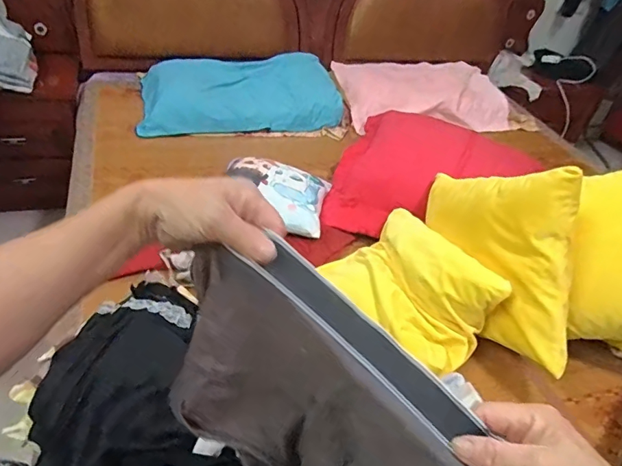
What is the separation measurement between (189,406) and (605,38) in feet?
8.103

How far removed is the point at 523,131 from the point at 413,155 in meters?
0.832

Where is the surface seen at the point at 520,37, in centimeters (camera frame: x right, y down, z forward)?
(94.0, -88.1, 212.7)

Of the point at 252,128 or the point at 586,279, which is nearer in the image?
the point at 586,279

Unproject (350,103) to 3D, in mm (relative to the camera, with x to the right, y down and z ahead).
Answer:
(143, -477, 1689)

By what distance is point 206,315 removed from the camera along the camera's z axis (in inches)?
14.95

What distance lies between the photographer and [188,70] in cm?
159.5

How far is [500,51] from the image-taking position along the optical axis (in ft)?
6.875

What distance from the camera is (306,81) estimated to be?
5.216 feet

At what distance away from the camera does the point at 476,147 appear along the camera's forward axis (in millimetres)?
1232

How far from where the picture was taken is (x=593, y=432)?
0.837m

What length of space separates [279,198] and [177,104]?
0.619 meters

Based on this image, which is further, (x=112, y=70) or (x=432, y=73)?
(x=432, y=73)

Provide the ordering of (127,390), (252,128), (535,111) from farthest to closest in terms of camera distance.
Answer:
(535,111), (252,128), (127,390)

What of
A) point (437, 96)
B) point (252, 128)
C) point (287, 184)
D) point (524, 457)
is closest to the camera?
point (524, 457)

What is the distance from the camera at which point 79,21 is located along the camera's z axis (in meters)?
1.532

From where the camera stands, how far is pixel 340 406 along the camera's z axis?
1.263 ft

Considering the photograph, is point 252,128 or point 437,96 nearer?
point 252,128

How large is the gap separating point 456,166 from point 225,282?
0.900m

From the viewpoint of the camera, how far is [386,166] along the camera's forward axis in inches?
47.14

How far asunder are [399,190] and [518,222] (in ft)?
1.225

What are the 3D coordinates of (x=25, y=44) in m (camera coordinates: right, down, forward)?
(-0.938, -0.617, 1.442)

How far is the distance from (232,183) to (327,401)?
0.666ft
